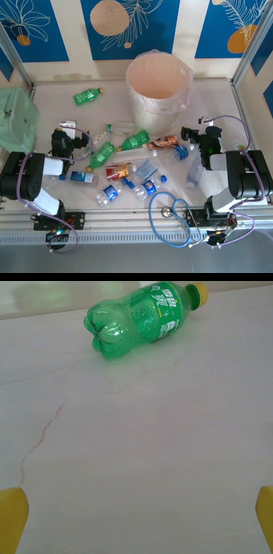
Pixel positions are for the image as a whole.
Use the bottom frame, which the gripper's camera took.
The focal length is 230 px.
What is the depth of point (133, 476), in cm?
17.1
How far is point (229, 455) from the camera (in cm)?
17.6
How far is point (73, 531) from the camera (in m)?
0.149
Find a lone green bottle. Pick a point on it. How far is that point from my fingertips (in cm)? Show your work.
Where the fingertips would meet: pixel (141, 499), depth ≈ 9.4 cm
Lone green bottle: pixel (142, 317), depth ≈ 24.7 cm
Forward = object depth − fingertip depth = 24.7 − 9.4 = 15.3 cm
Right of the fingertips ≈ 0.5 cm
Down from the fingertips ≈ -13.9 cm
Total distance = √(forward² + right² + down²) = √(15.3² + 0.5² + (-13.9)²) = 20.7 cm
